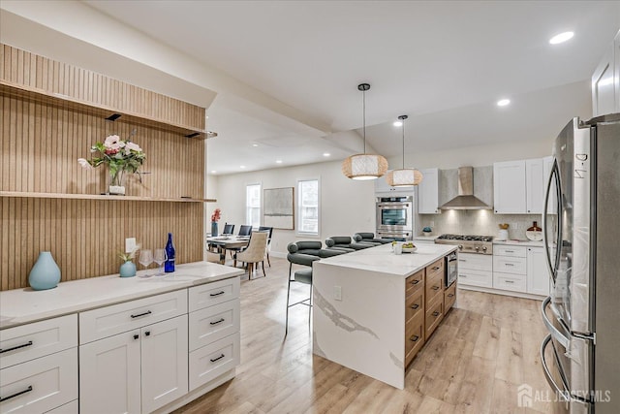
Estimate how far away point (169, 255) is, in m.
2.340
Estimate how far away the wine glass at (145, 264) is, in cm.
216.6
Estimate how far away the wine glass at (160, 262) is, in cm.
221.9
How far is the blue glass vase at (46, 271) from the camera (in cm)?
177.7
